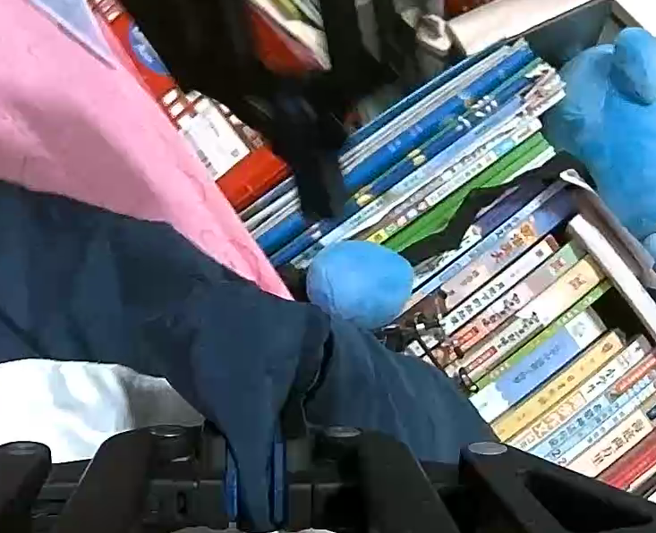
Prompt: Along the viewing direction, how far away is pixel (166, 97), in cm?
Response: 58.2 centimetres.

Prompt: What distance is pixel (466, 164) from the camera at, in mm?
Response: 524 millimetres.

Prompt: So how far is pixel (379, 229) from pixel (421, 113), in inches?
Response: 4.0 inches.

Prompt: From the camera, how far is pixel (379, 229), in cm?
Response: 53.1 centimetres.

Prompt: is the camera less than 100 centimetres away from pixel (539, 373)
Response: Yes.

